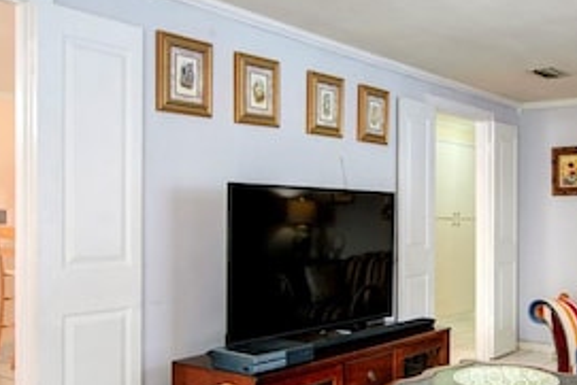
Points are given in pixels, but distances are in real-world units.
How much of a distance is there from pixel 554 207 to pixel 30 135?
440 cm

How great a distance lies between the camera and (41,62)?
2.74 meters

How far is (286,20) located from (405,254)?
177 cm

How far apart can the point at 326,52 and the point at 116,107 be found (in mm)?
1473

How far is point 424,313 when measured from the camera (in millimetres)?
4670

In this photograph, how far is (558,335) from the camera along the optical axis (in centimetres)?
399

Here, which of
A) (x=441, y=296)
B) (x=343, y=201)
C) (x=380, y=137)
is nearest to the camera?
(x=343, y=201)

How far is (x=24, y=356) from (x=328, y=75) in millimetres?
2228

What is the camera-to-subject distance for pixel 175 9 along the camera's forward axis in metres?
3.25

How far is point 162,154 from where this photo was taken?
3168mm

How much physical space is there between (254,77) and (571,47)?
75.9 inches

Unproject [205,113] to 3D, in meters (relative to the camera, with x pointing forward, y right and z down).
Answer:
(3.33, -0.38, -0.38)

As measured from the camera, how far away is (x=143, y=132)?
3.09 meters

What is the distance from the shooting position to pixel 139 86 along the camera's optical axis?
3.05m

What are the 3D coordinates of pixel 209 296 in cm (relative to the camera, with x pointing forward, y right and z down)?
(333, -37, 51)

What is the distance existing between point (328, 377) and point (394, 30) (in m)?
1.91

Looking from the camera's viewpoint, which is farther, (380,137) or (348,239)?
(380,137)

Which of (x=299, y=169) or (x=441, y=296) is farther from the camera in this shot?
(x=441, y=296)

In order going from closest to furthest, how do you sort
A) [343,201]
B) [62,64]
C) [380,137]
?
[62,64]
[343,201]
[380,137]

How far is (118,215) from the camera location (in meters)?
2.96

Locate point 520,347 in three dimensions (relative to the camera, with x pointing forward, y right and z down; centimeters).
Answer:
(576, 207, 138)

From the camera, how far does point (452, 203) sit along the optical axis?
23.3 feet

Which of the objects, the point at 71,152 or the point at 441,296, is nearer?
the point at 71,152
